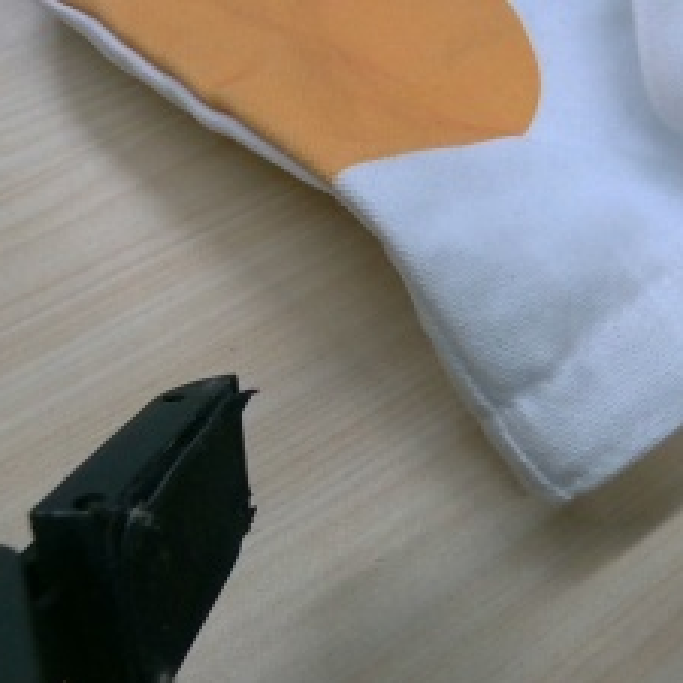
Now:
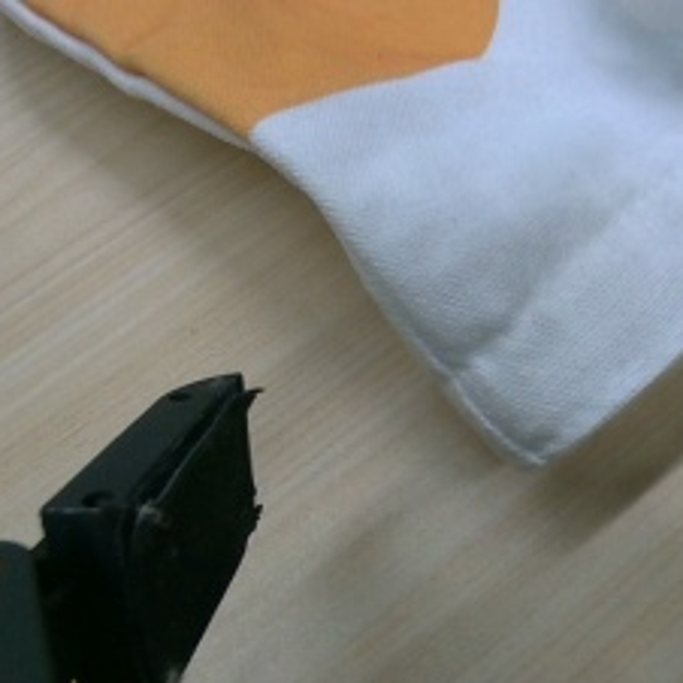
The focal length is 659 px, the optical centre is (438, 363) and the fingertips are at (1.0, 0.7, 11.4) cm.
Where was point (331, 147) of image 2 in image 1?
[404, 199]
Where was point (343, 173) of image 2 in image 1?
[416, 224]
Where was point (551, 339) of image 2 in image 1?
[588, 388]
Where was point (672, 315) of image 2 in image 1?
out of view
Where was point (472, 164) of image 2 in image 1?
[524, 229]
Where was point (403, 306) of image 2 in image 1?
[459, 346]
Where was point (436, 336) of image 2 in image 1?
[486, 376]
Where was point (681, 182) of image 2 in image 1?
out of view
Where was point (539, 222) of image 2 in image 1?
[582, 285]
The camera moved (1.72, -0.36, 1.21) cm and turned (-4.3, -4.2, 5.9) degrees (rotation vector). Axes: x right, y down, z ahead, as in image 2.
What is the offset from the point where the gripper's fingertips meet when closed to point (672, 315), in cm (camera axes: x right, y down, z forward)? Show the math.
Same point in image 1: out of view, so can't triangulate
Estimated depth: about 11.9 cm
Right of the camera = (x - centre x) * depth / focal length = (672 - 438) * 11.9 / 659 = 4.2 cm
Down from the camera = (y - centre y) * depth / focal length = (315 - 363) * 11.9 / 659 = -0.9 cm
Offset = (right, down, depth) - fingertips = (4.2, -0.9, 11.9) - (1.0, 0.7, 11.4) = (3.2, -1.6, 0.5) cm
Between the fingers? maybe
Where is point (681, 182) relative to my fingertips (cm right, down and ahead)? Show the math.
Same point in image 1: out of view, so can't triangulate
Estimated depth: about 13.1 cm
Right of the camera = (x - centre x) * depth / focal length = (681 - 438) * 13.1 / 659 = 4.8 cm
Down from the camera = (y - centre y) * depth / focal length = (182 - 363) * 13.1 / 659 = -3.6 cm
Offset = (right, down, depth) - fingertips = (4.8, -3.6, 13.1) - (1.0, 0.7, 11.4) = (3.8, -4.3, 1.7) cm
Between the fingers? no
